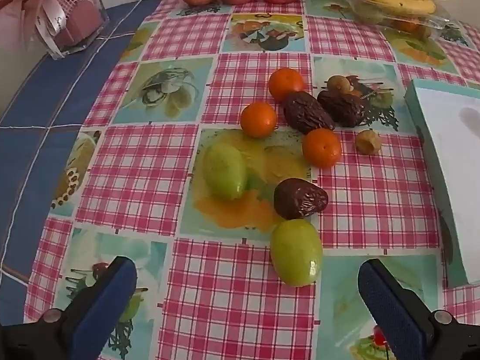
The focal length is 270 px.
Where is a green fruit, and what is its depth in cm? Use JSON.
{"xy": [295, 244], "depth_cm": 18.1}
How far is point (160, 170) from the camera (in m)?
0.261
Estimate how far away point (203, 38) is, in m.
0.355
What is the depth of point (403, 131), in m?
0.255
